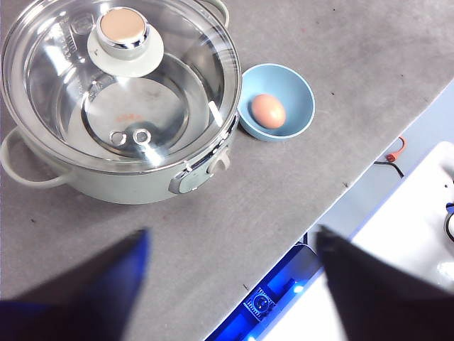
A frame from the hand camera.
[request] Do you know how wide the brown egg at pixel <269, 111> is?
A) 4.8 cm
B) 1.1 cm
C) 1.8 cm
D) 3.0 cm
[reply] A)
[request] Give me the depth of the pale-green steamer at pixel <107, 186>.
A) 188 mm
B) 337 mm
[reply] B)
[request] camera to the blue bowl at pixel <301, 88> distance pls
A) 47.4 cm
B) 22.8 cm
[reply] A)
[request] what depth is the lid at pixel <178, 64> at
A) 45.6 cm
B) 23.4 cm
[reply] A)
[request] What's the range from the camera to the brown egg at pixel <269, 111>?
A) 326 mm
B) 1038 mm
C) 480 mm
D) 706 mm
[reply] C)
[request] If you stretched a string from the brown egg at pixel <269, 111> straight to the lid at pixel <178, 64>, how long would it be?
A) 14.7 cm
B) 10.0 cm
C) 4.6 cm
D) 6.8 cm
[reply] A)
